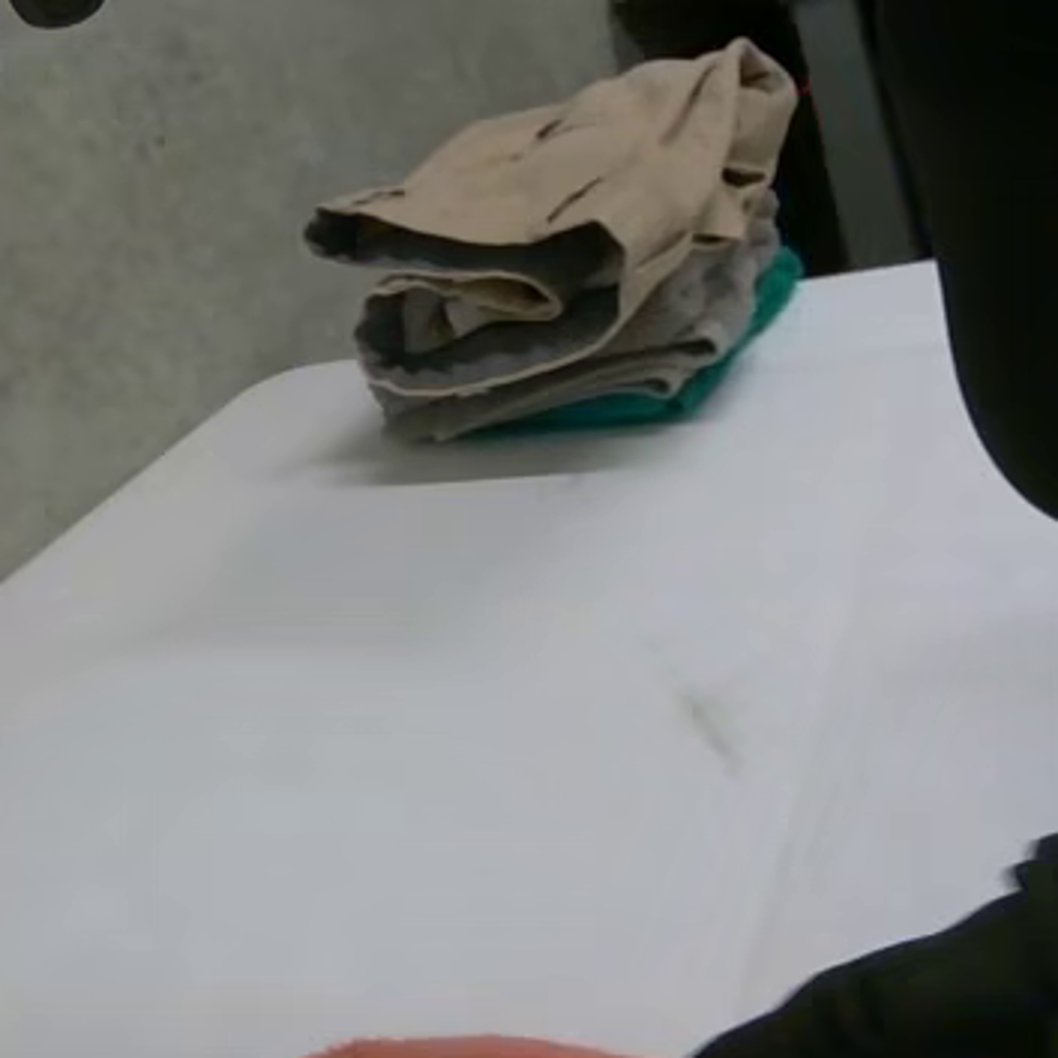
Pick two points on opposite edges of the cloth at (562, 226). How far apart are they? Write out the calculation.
Physical span ≈ 25.7 cm
Edges: (363, 314), (783, 130)
Apparent span = sqrt((783 - 363)^2 + (314 - 130)^2) = 459 px
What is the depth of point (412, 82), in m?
1.250
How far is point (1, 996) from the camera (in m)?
0.389
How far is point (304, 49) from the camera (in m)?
1.102
